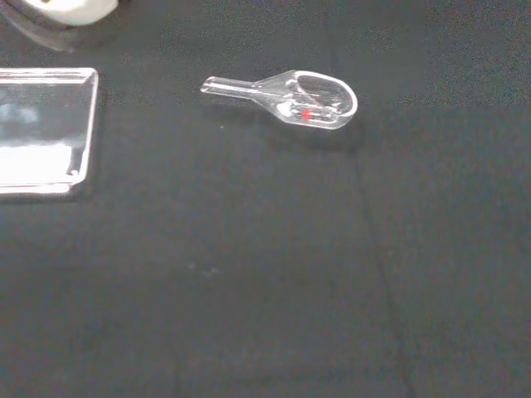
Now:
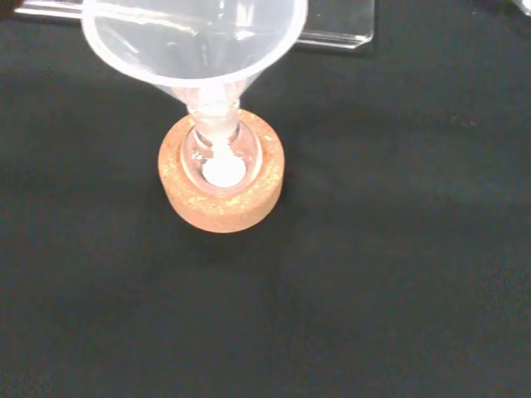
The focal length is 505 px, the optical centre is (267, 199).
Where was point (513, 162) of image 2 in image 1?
[267, 318]
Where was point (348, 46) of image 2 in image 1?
[56, 190]
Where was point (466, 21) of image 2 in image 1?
[213, 140]
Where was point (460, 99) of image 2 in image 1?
[201, 241]
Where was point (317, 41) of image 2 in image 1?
[15, 187]
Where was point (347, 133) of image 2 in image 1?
[40, 314]
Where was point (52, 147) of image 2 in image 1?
out of view
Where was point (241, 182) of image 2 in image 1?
out of view
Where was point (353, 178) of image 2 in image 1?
[40, 385]
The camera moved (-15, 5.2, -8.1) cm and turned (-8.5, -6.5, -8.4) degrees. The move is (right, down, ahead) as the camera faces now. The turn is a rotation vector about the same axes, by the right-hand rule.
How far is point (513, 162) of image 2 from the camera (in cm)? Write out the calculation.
Same point in image 1: (267, 318)
Lens distortion: small
Corrected for the turn = (267, 318) rotated by (8.5, 6.5, 8.4) degrees = (312, 245)
Disparity in x = 312 − 513 = -201 px
Pixels from centre = 312 − 267 = 45 px
Depth = (focal length × move right − pixels from centre × move ahead) ÷ disparity = (505 × (-15) − 45 × (-8.1)) ÷ (-201) = (-7575 − (-364.5)) ÷ (-201) = -7210.5 ÷ (-201) = 35.9 cm
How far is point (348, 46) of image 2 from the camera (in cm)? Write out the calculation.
Same point in image 1: (56, 190)
Lens distortion: small
Corrected for the turn = (56, 190) rotated by (8.5, 6.5, 8.4) degrees = (126, 90)
Disparity in x = 126 − 348 = -222 px
Pixels from centre = 126 − 267 = -141 px
Depth = (focal length × move right − pixels from centre × move ahead) ÷ disparity = (505 × (-15) − (-141) × (-8.1)) ÷ (-222) = (-7575 − 1142.1) ÷ (-222) = -8717.1 ÷ (-222) = 39.3 cm
